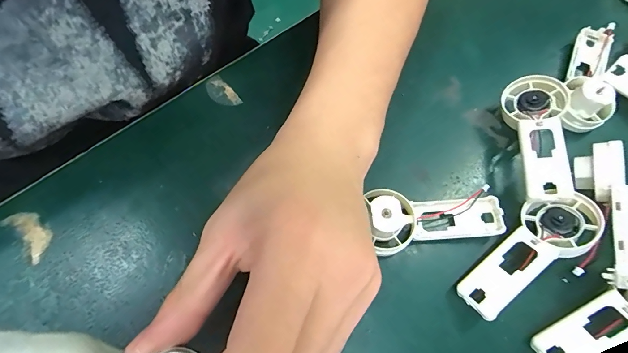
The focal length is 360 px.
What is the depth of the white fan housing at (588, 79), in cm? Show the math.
Opposite edges: (588, 26), (588, 132)
Real size ≈ 7.8 cm
Apparent size = 132 − 26 = 106 px
Distance = focal length × real size / apparent size = 360 × 7.8 / 106 = 26.5 cm
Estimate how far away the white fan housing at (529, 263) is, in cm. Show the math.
Opposite edges: (459, 297), (593, 200)
Real size ≈ 9.5 cm
Apparent size = √((593 − 459)² + (297 − 200)²) = 165 px
Distance = focal length × real size / apparent size = 360 × 9.5 / 165 = 20.7 cm
